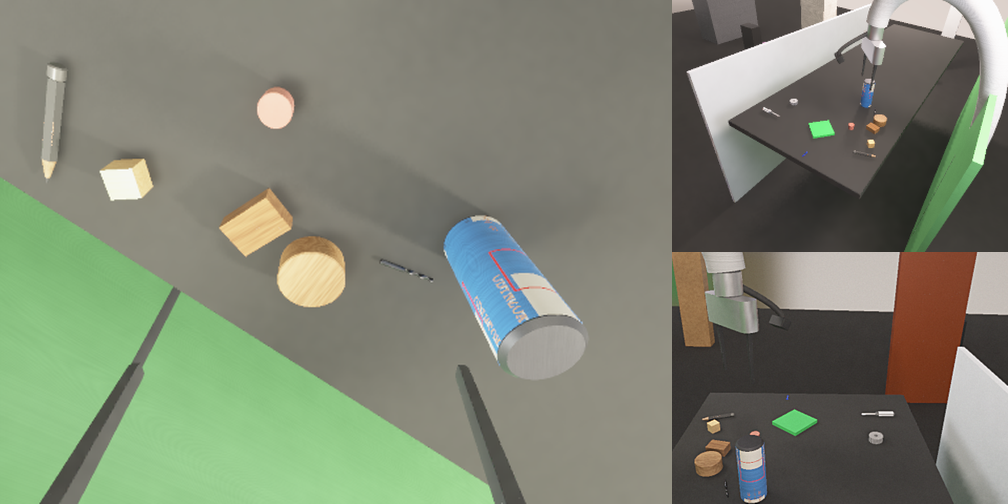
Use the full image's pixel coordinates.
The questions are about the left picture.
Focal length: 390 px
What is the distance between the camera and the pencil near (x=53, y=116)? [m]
0.272 m, roughly.
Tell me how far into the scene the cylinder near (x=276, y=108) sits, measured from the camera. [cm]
26.2 cm.
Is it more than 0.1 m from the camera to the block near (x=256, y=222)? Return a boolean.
true
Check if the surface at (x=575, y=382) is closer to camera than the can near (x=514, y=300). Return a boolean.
false
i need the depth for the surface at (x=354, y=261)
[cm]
35.4 cm from the camera.
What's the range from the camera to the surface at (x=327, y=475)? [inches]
25.9 in, roughly.
